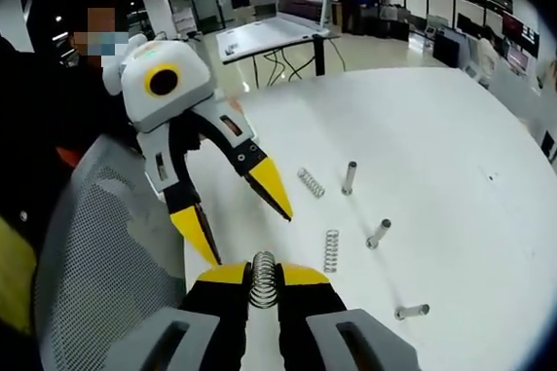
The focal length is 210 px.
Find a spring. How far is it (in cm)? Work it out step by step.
Pixel: (316, 189)
Edge pixels: (299, 170), (322, 195)
Apparent size = sqrt((322 - 299)^2 + (195 - 170)^2) = 34 px
Real size: about 5.1 cm
Depth = focal length * real size / apparent size = 210 * 5.1 / 34 = 31.5 cm
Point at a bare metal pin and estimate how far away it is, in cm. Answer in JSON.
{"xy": [401, 313], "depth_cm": 15.3}
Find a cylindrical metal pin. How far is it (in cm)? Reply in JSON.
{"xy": [373, 241], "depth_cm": 21.1}
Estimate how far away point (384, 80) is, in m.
0.48
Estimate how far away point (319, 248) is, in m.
0.24
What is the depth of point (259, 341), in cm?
17.4
